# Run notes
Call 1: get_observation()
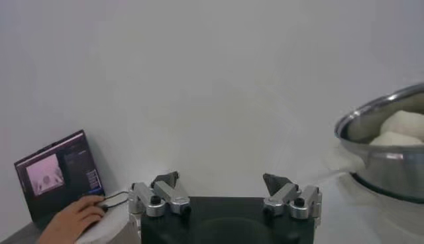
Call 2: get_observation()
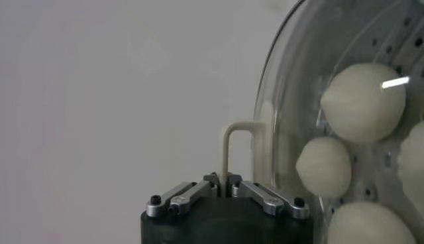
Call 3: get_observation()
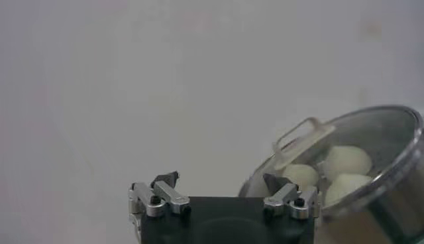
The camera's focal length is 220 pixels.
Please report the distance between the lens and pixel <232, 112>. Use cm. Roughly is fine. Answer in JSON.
{"result_cm": 69}
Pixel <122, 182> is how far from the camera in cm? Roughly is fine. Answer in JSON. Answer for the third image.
{"result_cm": 69}
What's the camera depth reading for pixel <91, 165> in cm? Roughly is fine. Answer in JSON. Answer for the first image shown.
{"result_cm": 79}
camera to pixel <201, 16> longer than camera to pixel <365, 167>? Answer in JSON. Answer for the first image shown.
{"result": true}
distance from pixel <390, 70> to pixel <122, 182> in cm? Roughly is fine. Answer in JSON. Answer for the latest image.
{"result_cm": 92}
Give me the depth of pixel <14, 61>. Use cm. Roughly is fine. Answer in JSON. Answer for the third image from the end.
{"result_cm": 81}
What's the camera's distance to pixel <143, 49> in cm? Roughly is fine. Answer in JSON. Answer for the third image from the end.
{"result_cm": 72}
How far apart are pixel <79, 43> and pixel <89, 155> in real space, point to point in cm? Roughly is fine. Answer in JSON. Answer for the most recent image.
{"result_cm": 36}
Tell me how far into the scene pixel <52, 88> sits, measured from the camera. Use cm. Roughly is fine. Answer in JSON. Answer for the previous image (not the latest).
{"result_cm": 50}
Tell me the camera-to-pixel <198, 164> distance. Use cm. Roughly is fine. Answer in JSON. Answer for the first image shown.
{"result_cm": 74}
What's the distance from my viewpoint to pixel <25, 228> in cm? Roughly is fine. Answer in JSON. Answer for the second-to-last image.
{"result_cm": 48}
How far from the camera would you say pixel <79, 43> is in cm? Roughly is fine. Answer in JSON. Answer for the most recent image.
{"result_cm": 69}
